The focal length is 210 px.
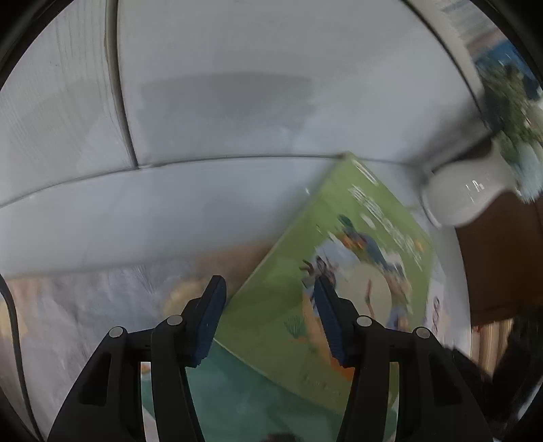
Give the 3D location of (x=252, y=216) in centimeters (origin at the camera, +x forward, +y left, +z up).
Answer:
(16.0, 1.3, 0.8)

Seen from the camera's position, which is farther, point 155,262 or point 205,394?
point 155,262

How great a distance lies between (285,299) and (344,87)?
0.149 metres

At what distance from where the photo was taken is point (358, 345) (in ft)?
0.208

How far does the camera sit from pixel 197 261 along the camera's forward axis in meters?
0.135

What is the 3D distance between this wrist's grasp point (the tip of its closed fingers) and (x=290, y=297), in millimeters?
17

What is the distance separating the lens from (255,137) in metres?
0.155

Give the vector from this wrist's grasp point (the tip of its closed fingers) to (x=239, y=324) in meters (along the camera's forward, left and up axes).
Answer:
(-0.020, 0.017, -0.021)

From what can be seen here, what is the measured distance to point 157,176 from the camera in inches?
5.71

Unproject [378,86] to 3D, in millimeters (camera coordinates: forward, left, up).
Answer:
(117, -83, 106)

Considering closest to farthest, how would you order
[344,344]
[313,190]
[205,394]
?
1. [344,344]
2. [205,394]
3. [313,190]

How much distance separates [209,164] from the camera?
163mm

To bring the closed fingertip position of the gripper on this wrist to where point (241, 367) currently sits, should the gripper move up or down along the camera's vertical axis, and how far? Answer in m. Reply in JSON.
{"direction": "down", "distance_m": 0.051}

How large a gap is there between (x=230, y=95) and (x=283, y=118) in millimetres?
47

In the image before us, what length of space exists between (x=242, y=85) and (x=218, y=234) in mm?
101

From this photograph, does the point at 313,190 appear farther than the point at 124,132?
Yes

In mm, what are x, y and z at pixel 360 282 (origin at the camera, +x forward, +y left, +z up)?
(142, -68, -41)

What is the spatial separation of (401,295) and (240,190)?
166 mm

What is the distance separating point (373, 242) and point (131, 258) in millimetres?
185

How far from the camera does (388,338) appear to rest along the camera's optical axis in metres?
0.063

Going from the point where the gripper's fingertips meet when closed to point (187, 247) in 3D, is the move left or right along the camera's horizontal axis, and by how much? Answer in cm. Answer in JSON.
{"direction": "left", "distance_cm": 5.6}

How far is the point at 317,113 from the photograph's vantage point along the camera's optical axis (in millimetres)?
141

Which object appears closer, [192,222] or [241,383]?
[241,383]

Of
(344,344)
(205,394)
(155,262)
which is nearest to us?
(344,344)

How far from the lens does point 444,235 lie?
269 millimetres

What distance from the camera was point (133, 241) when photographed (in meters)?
0.123
